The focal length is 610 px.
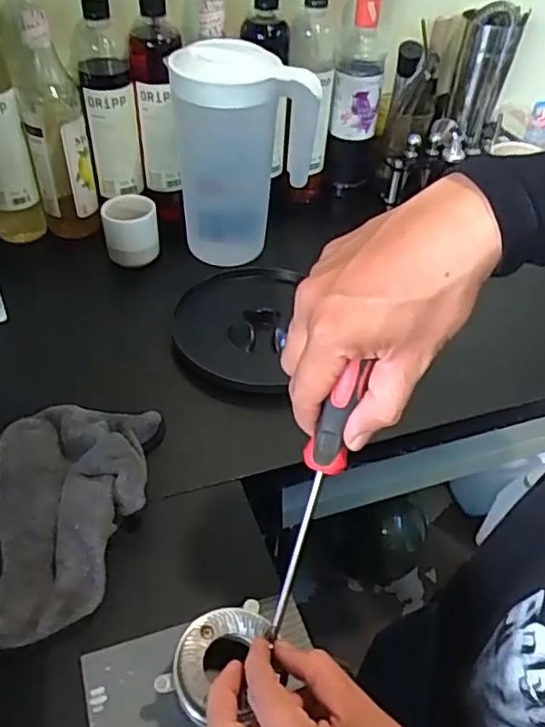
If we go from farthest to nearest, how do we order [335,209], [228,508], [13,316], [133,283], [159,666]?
[335,209] → [133,283] → [13,316] → [228,508] → [159,666]

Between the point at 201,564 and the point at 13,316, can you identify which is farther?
the point at 13,316

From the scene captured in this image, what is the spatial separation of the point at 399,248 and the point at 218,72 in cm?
42.3

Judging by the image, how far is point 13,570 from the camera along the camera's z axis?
47.0 cm

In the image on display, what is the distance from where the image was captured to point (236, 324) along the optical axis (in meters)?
0.711

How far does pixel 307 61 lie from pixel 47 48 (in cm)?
34.2

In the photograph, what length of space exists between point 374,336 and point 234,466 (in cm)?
44.3

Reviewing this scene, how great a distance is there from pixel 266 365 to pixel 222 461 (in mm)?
131

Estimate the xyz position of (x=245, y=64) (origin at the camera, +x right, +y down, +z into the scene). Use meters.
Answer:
(-0.028, -0.307, 0.634)

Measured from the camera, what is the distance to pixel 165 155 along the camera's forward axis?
79.6 centimetres

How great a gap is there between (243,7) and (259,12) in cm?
6.1

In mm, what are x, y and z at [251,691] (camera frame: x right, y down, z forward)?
(-12, 185, 339)

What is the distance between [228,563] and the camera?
48.8 cm

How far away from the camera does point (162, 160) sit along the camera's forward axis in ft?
2.634

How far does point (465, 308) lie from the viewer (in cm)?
30.4

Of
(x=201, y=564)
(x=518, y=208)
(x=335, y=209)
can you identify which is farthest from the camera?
(x=335, y=209)

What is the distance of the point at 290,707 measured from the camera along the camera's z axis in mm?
320

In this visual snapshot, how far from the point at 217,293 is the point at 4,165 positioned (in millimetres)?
298

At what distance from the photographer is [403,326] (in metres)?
0.301

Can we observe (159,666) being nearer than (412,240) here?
No

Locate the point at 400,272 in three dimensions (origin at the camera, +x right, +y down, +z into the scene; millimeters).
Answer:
(62, -44, 297)

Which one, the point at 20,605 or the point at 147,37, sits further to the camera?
the point at 147,37

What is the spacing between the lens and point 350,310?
11.90 inches
